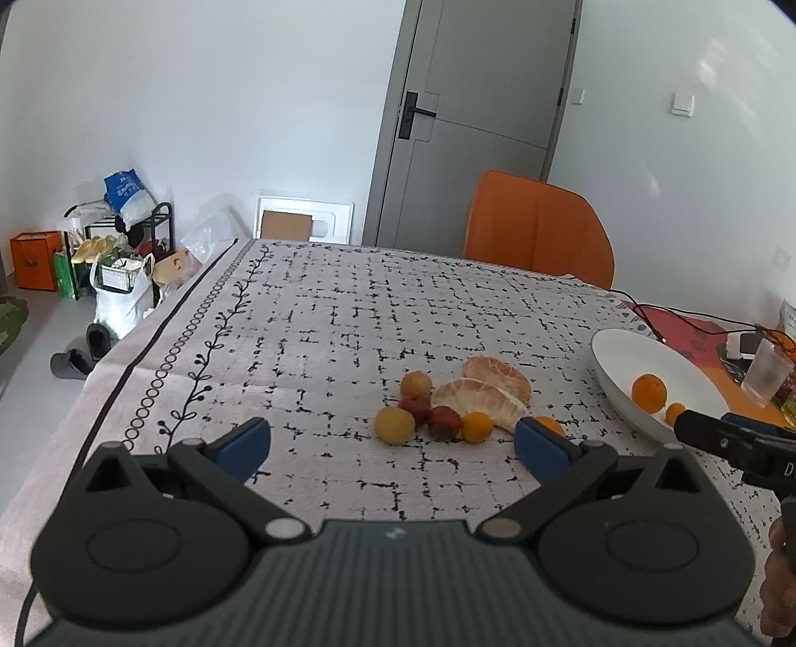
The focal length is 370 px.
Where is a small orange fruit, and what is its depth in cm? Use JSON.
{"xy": [647, 394], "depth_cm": 31.0}
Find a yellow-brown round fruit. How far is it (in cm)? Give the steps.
Location: (393, 425)
Edge pixels: (373, 426), (415, 426)
Apparent span = 415 - 373 = 42 px
Real span ≈ 2.9 cm
Distance = focal length · real span / apparent span = 370 · 2.9 / 42 = 25.5 cm
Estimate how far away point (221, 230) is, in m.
1.489
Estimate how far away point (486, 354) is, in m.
0.372
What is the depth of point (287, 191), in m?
1.638
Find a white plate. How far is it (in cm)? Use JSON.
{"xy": [626, 356], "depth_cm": 39.5}
